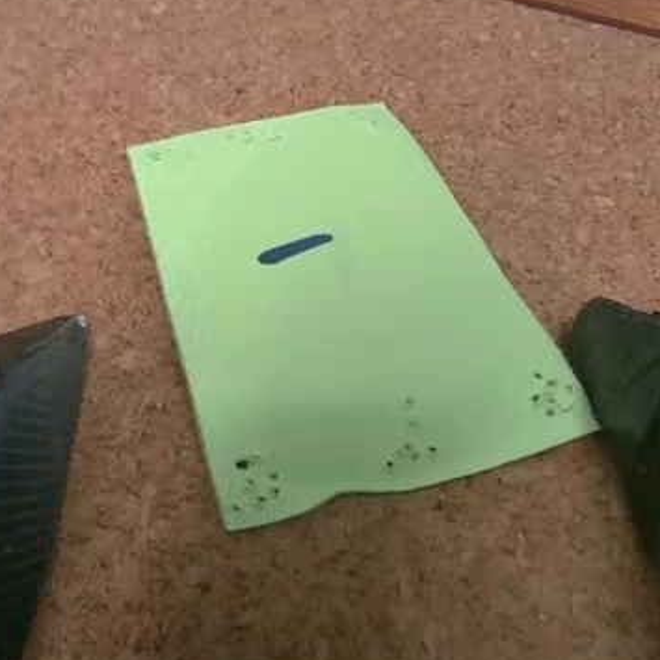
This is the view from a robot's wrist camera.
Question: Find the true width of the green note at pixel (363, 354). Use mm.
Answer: 50 mm

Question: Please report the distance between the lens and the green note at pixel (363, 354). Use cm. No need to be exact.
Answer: 10 cm

